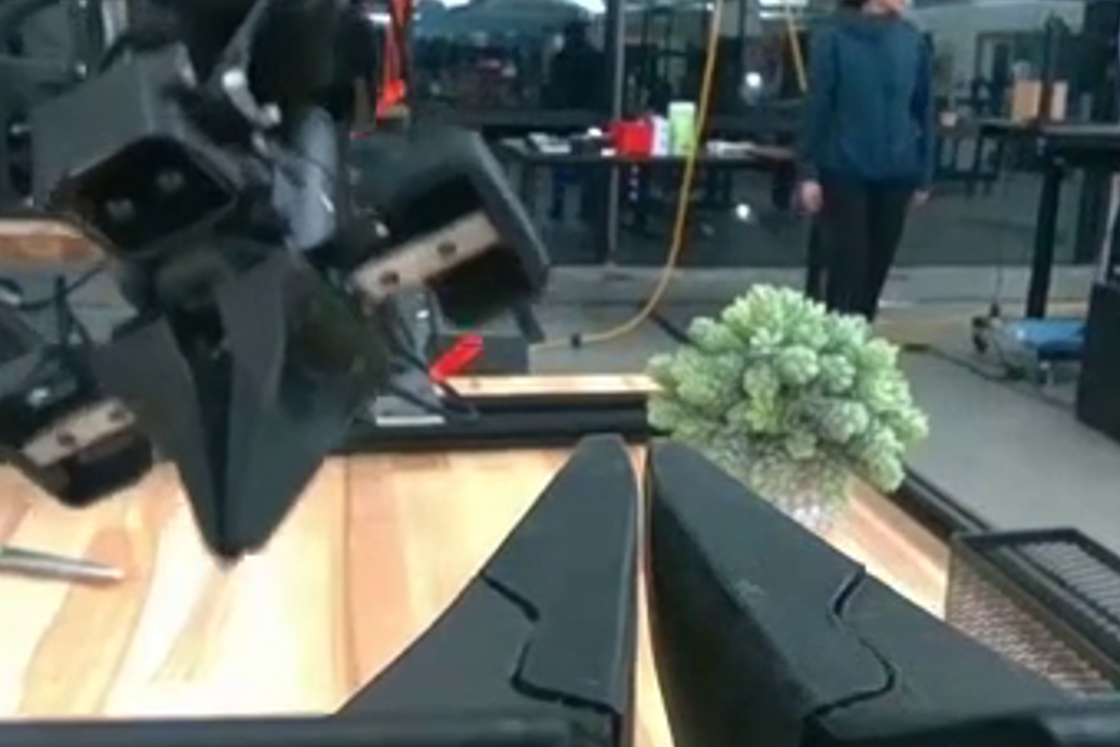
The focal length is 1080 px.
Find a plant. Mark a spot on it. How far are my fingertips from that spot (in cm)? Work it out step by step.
Where the fingertips would meet: pixel (663, 478), depth ≈ 10.9 cm
Plant: pixel (778, 391), depth ≈ 56.6 cm
Ahead = object depth − fingertip depth = 56.6 − 10.9 = 45.7 cm
Right of the fingertips ≈ 10.4 cm
Down from the fingertips ≈ 3.2 cm
Straight-line distance = √(ahead² + right² + down²) = √(45.7² + 10.4² + 3.2²) = 47.0 cm
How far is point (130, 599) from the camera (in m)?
0.534
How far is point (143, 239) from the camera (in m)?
0.331
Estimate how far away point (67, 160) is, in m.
0.306
